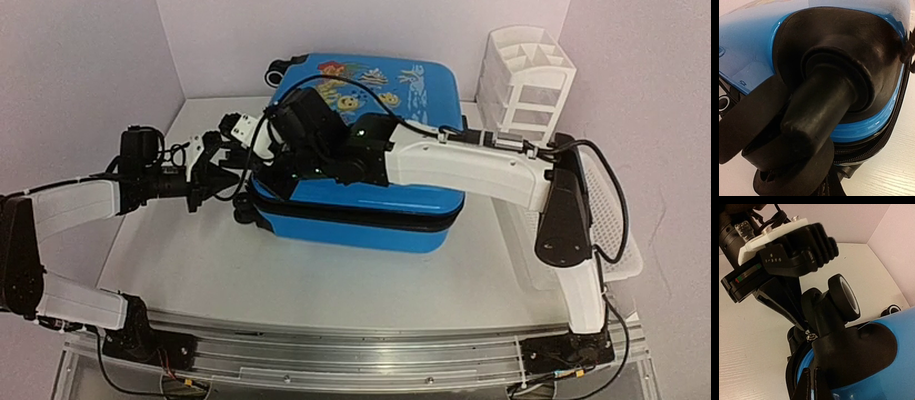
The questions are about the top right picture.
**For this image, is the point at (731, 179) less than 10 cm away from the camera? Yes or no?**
No

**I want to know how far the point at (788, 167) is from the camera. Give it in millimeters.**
The camera is 54 mm from the point at (788, 167).

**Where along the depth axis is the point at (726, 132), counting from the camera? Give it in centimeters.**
The depth is 4 cm.

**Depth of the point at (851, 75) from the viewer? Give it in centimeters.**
It's about 6 cm away.

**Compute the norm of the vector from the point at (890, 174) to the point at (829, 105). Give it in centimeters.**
The distance is about 23 cm.

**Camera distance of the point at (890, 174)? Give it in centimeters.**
20 cm from the camera.

